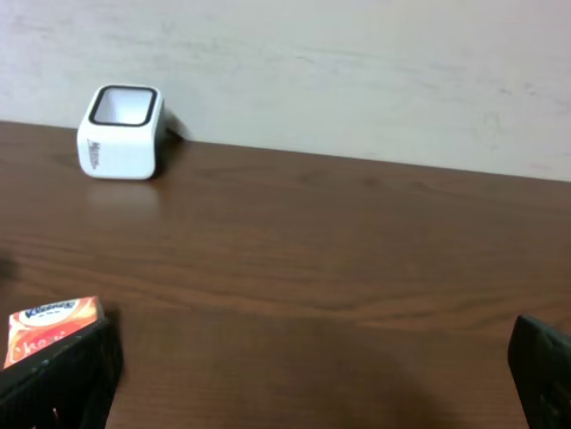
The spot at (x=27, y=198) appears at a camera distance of 448 millimetres.
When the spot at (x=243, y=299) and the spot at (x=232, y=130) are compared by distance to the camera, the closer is the spot at (x=243, y=299).
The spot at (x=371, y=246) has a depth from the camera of 417 millimetres.
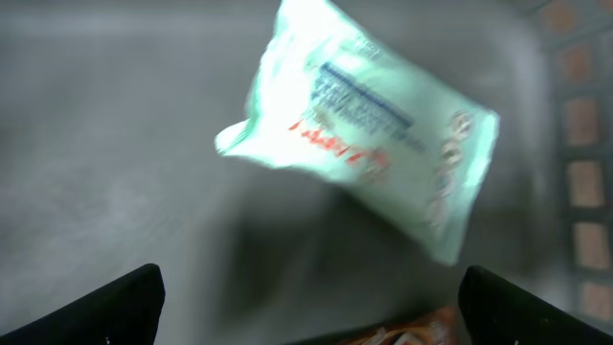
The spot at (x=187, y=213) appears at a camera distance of 138 millimetres.
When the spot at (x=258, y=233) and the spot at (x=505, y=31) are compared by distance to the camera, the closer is the spot at (x=258, y=233).
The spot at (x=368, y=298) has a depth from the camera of 159 millimetres.
